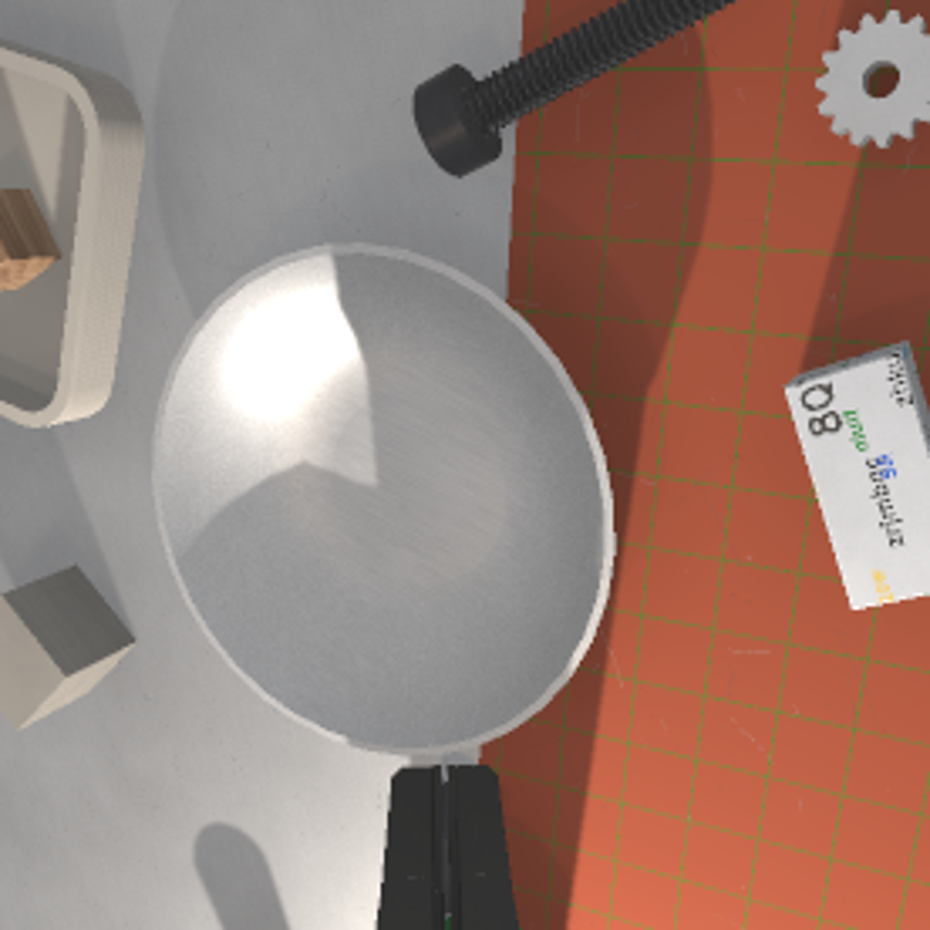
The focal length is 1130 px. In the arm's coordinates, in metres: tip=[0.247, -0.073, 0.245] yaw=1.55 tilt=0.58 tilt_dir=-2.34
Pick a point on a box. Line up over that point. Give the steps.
Box: pixel (881, 476)
Where the gripper would land: (790, 421)
Error right in the picture ≈ 0.029 m
Error up in the picture ≈ -0.009 m
Picture right, in the arm's axes = (cos(yaw), sin(yaw)) = (cos(1.55), sin(1.55)) = (0.021, 1.000)
Picture up, in the arm's axes = (-sin(yaw), cos(yaw)) = (-1.000, 0.021)
Move = error right · picture right + error up · picture up = 0.029 · (0.021, 1.000) + (-0.009) · (-1.000, 0.021) = (0.010, 0.029) m
Goal = tip + move = (0.247, -0.073) + (0.010, 0.029) = (0.257, -0.044) m
Distance to move = √(0.010² + 0.029²) = 0.031 m
Lined up before moving (within 0.02 m)? 0.031 ≥ 0.02, so no
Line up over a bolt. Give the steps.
Bolt: pixel (658, 11)
Where the gripper would land: (790, 421)
Error right in the picture ≈ -0.041 m
Error up in the picture ≈ 0.115 m
Picture right, in the arm's axes = (cos(yaw), sin(yaw)) = (cos(1.55), sin(1.55)) = (0.021, 1.000)
Picture up, in the arm's axes = (-sin(yaw), cos(yaw)) = (-1.000, 0.021)
Move = error right · picture right + error up · picture up = -0.041 · (0.021, 1.000) + 0.115 · (-1.000, 0.021) = (-0.116, -0.039) m
Goal = tip + move = (0.247, -0.073) + (-0.116, -0.039) = (0.131, -0.112) m
Distance to move = √((-0.116)² + (-0.039)²) = 0.122 m
Lined up before moving (within 0.02 m)? 0.122 ≥ 0.02, so no
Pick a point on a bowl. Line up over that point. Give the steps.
Bowl: pixel (382, 500)
Where the gripper would land: (790, 421)
Error right in the picture ≈ -0.142 m
Error up in the picture ≈ -0.037 m
Picture right, in the arm's axes = (cos(yaw), sin(yaw)) = (cos(1.55), sin(1.55)) = (0.021, 1.000)
Picture up, in the arm's axes = (-sin(yaw), cos(yaw)) = (-1.000, 0.021)
Move = error right · picture right + error up · picture up = -0.142 · (0.021, 1.000) + (-0.037) · (-1.000, 0.021) = (0.034, -0.143) m
Goal = tip + move = (0.247, -0.073) + (0.034, -0.143) = (0.281, -0.216) m
Distance to move = √(0.034² + (-0.143)²) = 0.147 m
Lined up before moving (within 0.02 m)? 0.147 ≥ 0.02, so no
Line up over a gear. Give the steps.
Gear: pixel (871, 55)
Where the gripper would land: (790, 421)
Error right in the picture ≈ 0.015 m
Error up in the picture ≈ 0.101 m
Picture right, in the arm's axes = (cos(yaw), sin(yaw)) = (cos(1.55), sin(1.55)) = (0.021, 1.000)
Picture up, in the arm's axes = (-sin(yaw), cos(yaw)) = (-1.000, 0.021)
Move = error right · picture right + error up · picture up = 0.015 · (0.021, 1.000) + 0.101 · (-1.000, 0.021) = (-0.101, 0.017) m
Goal = tip + move = (0.247, -0.073) + (-0.101, 0.017) = (0.146, -0.056) m
Distance to move = √((-0.101)² + 0.017²) = 0.102 m
Lined up before moving (within 0.02 m)? 0.102 ≥ 0.02, so no
